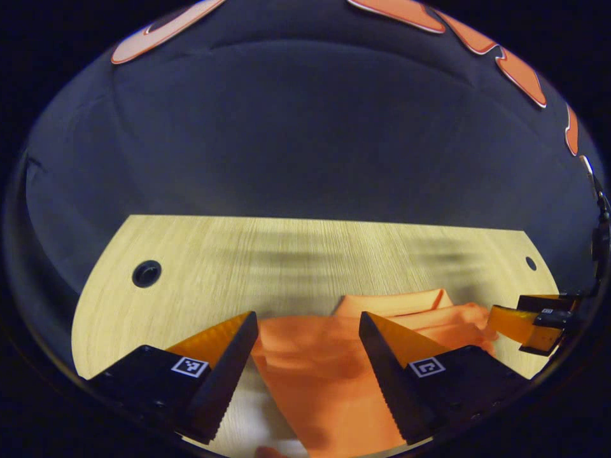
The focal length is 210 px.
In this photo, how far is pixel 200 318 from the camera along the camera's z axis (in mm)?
215

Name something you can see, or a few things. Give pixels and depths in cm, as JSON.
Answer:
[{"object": "dark cloth wall", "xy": [307, 140], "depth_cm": 24.4}, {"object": "pale wooden table", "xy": [231, 267], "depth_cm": 28.7}, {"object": "orange shirt", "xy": [320, 369], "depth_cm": 17.6}]

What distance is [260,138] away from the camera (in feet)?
0.79

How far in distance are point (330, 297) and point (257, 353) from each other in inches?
5.03

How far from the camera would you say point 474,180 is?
0.27m

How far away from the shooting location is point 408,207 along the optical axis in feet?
1.10

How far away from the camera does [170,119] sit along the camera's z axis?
0.658ft

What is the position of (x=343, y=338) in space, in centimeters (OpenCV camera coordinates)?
(4.5, 14.6, 20.5)

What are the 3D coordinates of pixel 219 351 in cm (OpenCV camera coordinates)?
(-4.7, 7.5, 8.5)

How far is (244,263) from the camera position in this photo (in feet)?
0.97

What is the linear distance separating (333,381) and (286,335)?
0.09 meters

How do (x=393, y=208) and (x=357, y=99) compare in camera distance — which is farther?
(x=393, y=208)

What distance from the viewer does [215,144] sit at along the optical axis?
0.24 meters

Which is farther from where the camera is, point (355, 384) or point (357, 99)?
point (357, 99)

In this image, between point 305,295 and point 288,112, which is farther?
point 305,295

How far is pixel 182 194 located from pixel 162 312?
0.22 meters

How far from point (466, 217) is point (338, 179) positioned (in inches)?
12.60

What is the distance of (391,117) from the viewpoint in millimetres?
208
